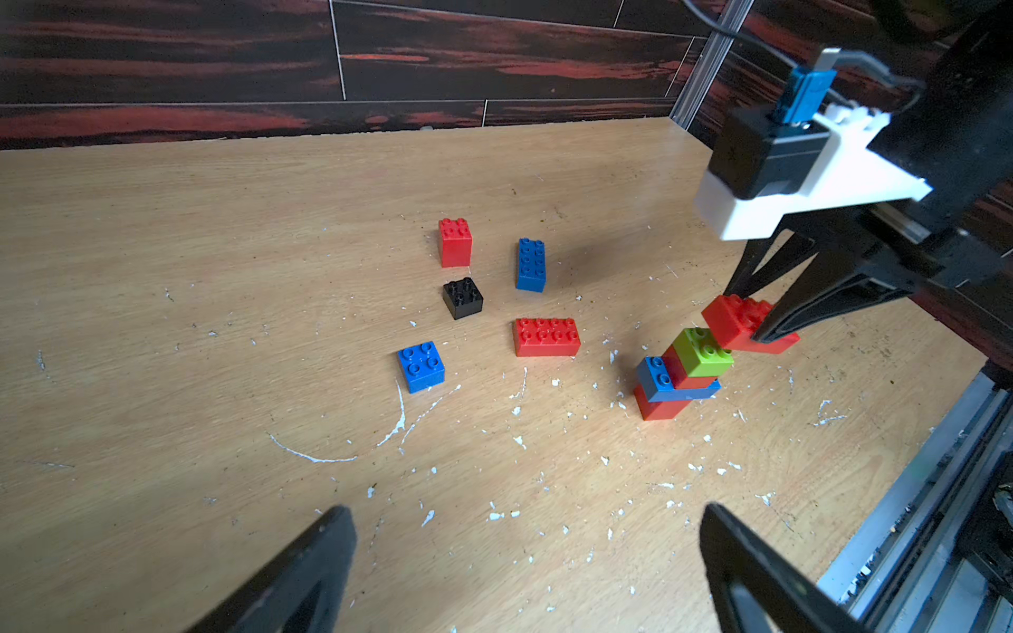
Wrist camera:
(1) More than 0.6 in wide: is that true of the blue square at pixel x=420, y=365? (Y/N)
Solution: Y
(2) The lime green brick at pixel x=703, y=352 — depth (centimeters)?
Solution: It's 27.2 cm away.
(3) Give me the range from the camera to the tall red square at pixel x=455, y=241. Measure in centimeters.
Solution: Its depth is about 38.1 cm.
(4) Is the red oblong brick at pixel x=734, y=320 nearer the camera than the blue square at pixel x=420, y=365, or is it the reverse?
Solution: The red oblong brick is closer.
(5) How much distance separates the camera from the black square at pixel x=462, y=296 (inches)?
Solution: Around 14.0 in.
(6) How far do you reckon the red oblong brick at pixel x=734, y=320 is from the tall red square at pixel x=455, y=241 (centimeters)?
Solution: About 26.8 cm apart.
